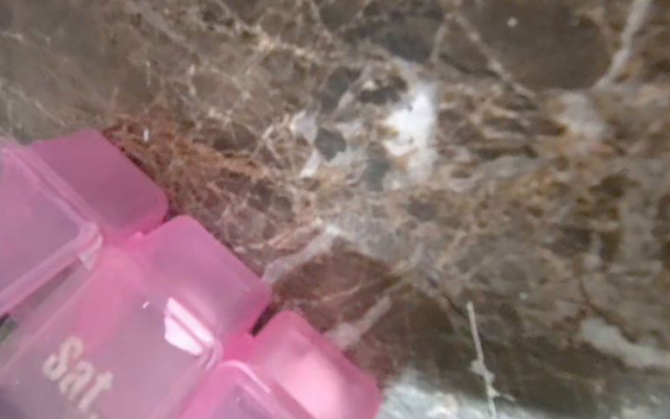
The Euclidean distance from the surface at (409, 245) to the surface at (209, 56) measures 5.0 cm.
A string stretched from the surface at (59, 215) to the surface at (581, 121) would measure 8.9 cm.
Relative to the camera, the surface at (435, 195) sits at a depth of 10.1 cm.
